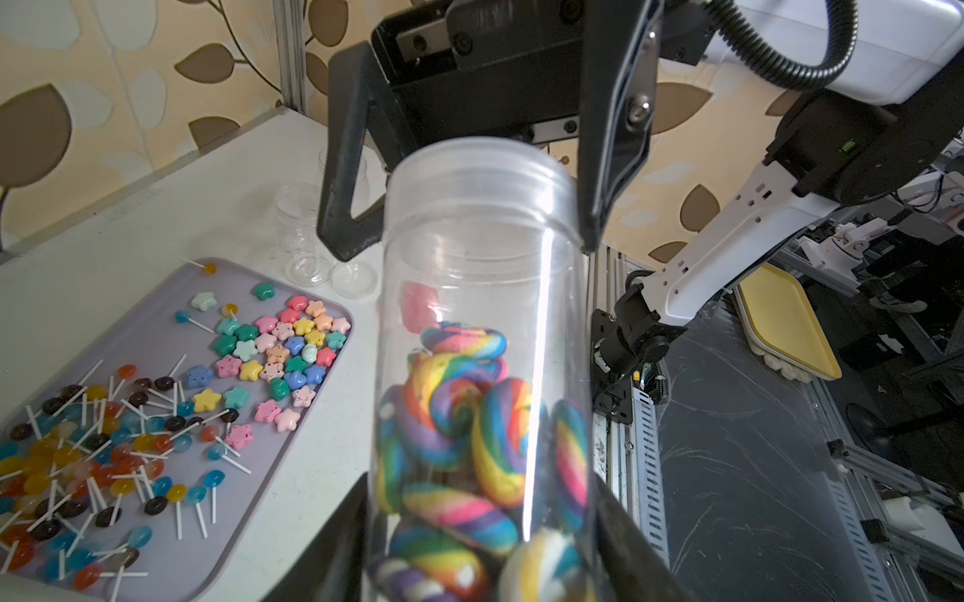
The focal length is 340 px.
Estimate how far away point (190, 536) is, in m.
0.292
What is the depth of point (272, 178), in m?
0.572
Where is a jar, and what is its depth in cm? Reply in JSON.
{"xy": [480, 504], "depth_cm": 6.9}
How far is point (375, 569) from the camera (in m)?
0.069
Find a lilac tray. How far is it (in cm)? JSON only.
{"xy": [145, 341], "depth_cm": 36.6}
